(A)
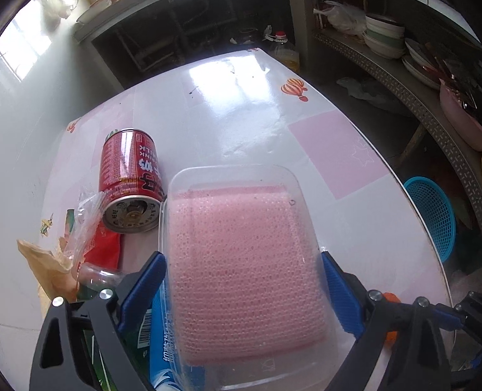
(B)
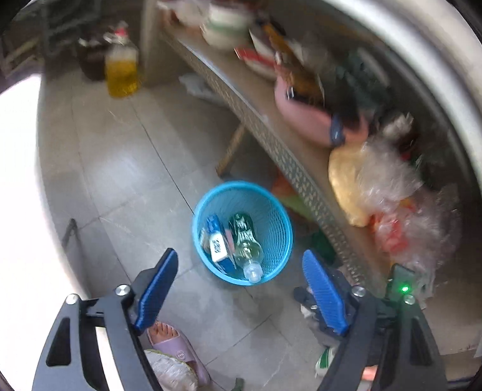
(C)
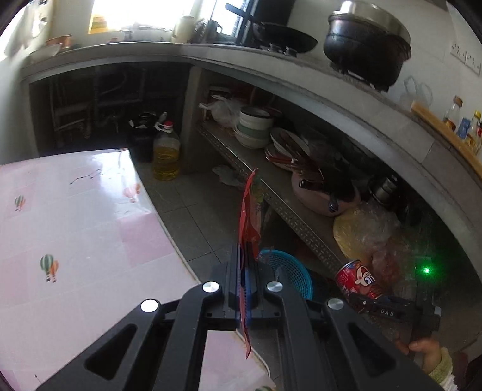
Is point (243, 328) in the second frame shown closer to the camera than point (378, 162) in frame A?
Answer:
nope
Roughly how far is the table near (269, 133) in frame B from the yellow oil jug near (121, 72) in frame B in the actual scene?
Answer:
around 76.0 cm
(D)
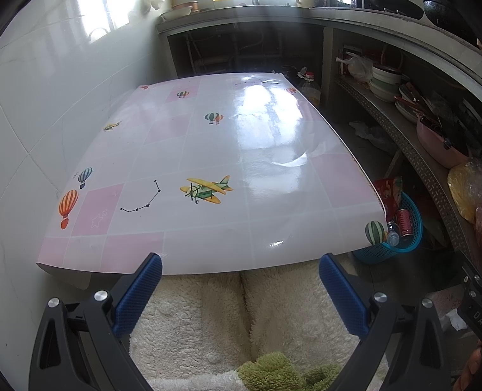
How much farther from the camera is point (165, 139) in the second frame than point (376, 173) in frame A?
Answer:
55.1 cm
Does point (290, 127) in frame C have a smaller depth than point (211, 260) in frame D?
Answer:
nope
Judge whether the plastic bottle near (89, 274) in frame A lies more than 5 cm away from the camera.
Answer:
yep
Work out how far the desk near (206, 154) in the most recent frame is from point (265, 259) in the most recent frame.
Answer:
around 18.5 cm
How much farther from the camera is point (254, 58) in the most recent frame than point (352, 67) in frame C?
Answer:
86.0 cm
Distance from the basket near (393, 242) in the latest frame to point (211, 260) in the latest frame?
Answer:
around 47.9 cm
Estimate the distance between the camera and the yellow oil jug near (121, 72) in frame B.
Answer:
around 61.7 cm
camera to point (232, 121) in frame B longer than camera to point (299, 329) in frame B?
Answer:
yep
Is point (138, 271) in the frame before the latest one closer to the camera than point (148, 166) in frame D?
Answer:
yep
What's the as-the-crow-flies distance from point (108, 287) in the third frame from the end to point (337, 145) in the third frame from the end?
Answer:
around 66.5 cm
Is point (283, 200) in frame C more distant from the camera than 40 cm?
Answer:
yep
